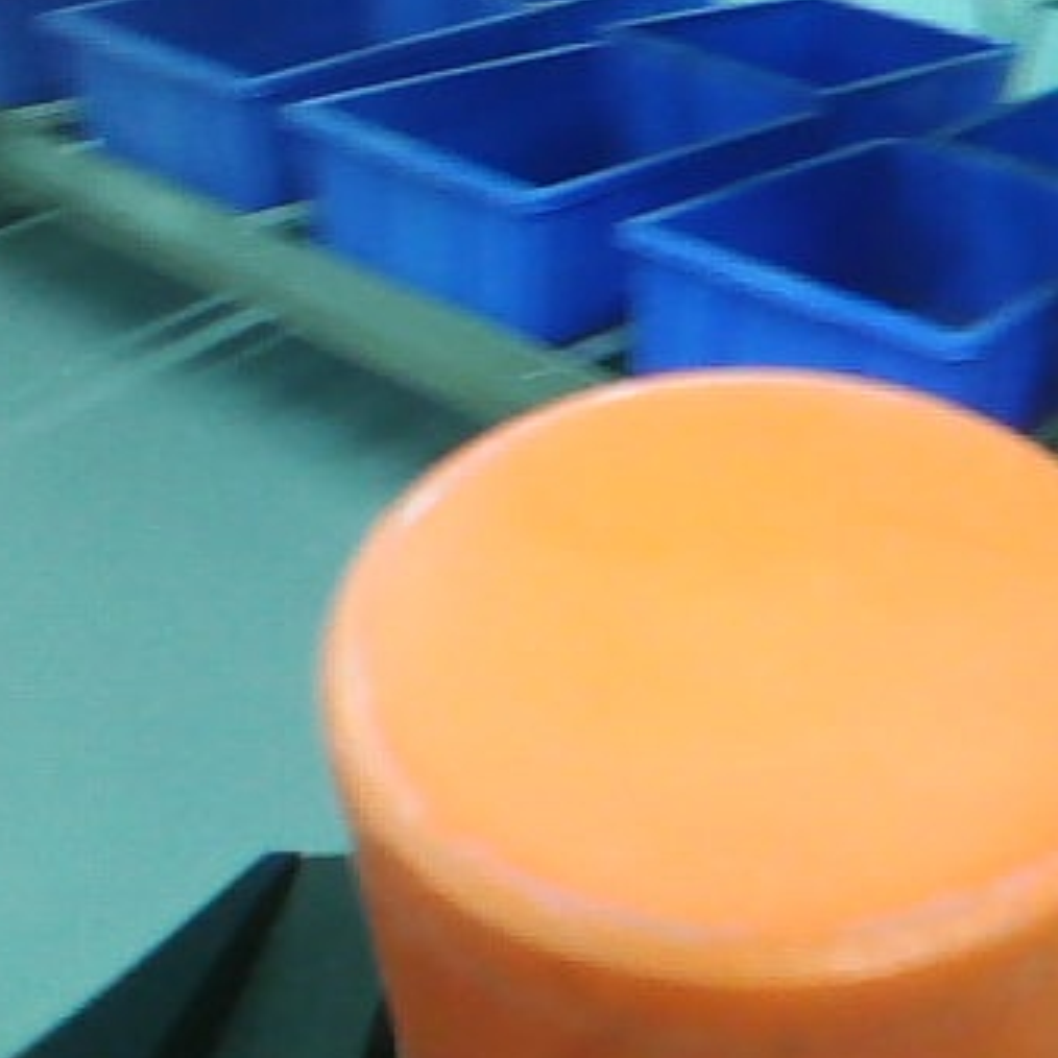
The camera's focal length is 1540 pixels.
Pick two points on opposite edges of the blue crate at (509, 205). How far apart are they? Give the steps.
Physical size ≈ 54.0 cm
Edges: (330, 243), (815, 143)
Size in the image = √((815 - 330)² + (243 - 143)²) = 495 px
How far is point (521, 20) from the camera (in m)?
1.915
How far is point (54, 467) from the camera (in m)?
1.950
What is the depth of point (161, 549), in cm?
182.7
